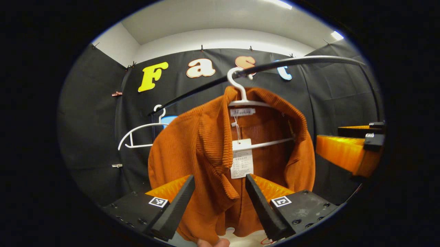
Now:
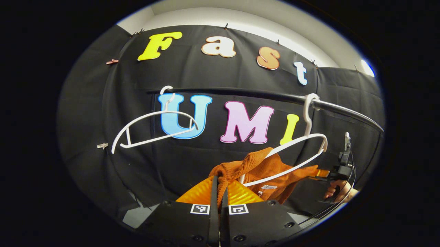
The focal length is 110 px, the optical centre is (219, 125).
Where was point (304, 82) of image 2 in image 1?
[289, 77]
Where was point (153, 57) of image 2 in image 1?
[150, 88]
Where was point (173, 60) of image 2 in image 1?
[166, 88]
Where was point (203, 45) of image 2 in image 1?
[187, 70]
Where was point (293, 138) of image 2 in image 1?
hidden
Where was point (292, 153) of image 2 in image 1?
hidden
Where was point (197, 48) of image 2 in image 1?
[183, 74]
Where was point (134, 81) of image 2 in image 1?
[139, 109]
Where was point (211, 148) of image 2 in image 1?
hidden
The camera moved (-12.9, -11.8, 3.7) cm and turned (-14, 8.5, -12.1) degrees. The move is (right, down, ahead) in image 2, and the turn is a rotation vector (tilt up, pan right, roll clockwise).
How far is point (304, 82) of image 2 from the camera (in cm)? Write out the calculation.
In image 1: (289, 77)
Lens distortion: too large to triangulate
Depth by eye ≈ 72.2 cm
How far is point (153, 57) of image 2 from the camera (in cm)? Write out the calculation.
In image 1: (150, 88)
Lens distortion: too large to triangulate
Depth by eye ≈ 49.8 cm
